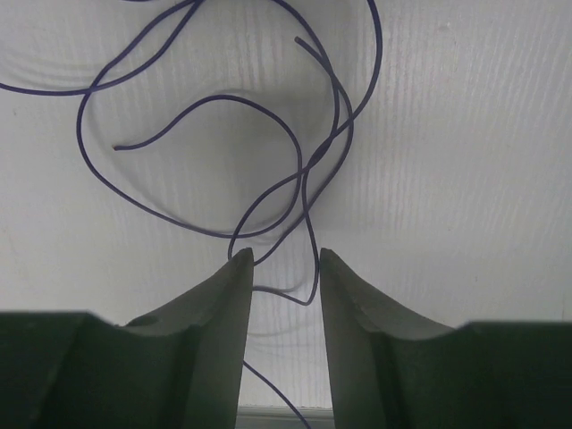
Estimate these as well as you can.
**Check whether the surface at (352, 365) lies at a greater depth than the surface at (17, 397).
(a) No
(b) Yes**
b

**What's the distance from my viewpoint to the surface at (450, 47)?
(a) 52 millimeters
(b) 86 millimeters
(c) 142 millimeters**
c

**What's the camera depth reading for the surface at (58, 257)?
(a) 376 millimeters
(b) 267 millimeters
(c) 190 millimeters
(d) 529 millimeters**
c

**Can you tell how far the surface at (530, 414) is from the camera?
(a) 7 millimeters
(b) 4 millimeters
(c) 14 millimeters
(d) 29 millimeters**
d

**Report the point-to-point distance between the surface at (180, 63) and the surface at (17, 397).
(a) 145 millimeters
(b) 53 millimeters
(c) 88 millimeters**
a

